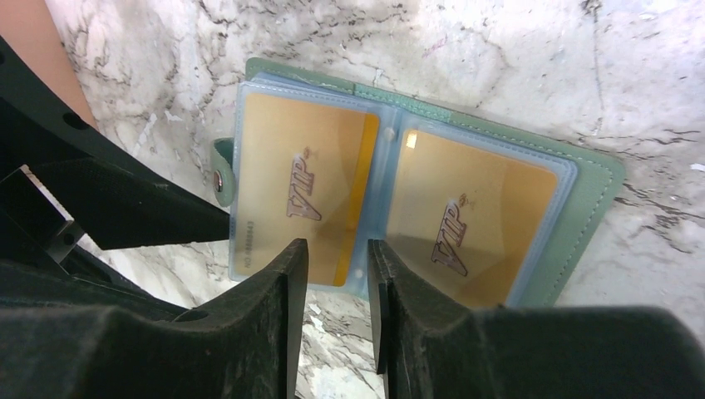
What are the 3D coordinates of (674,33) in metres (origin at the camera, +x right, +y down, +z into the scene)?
(0.089, -0.047, 0.099)

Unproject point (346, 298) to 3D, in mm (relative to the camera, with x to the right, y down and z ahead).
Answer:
(-5, 52, 197)

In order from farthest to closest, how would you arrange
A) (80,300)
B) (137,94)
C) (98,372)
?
1. (137,94)
2. (80,300)
3. (98,372)

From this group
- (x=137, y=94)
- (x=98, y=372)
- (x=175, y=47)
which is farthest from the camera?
(x=137, y=94)

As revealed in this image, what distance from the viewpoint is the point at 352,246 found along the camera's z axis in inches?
6.53

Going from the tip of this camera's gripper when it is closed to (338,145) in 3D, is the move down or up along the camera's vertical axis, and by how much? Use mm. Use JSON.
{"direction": "up", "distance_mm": 41}

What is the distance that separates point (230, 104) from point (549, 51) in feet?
0.518

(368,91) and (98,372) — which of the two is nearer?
(98,372)

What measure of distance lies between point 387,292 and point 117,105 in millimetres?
271

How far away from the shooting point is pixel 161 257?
300mm

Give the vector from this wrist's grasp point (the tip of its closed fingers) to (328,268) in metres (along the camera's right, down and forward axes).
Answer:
(-0.006, 0.014, 0.022)

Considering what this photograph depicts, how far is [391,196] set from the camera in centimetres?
15.2

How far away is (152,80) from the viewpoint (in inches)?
9.20

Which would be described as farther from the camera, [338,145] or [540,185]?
[338,145]

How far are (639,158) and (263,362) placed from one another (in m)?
0.123

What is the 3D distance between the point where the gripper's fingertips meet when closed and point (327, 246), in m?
0.018

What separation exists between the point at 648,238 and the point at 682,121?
1.48 inches

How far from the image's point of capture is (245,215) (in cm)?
15.9

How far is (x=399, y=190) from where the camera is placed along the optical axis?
0.149 meters

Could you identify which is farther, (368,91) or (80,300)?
(368,91)

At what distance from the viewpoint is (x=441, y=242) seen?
145mm

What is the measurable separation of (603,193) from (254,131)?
0.421ft

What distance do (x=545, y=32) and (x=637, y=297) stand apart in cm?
9.4

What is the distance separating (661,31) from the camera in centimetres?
10.0

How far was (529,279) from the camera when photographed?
0.137 metres

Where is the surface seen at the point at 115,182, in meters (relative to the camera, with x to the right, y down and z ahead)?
(-0.100, -0.008, 0.149)

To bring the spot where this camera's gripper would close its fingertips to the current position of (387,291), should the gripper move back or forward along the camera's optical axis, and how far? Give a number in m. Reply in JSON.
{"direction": "back", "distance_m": 0.055}
